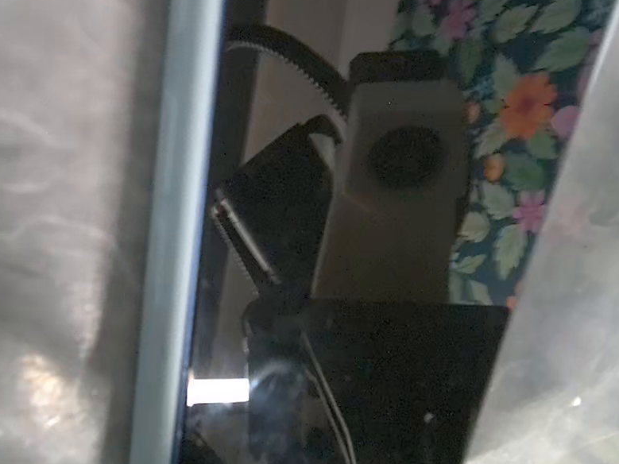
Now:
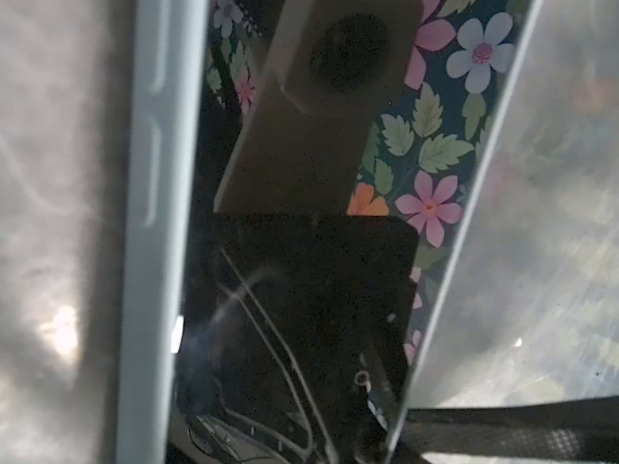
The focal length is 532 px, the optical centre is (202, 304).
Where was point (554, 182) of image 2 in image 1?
out of view
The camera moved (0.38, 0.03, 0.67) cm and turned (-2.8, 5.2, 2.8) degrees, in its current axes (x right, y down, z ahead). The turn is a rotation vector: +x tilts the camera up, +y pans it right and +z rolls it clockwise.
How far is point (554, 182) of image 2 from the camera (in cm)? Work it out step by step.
In image 1: out of view, so can't triangulate
Estimated depth ≈ 16.0 cm
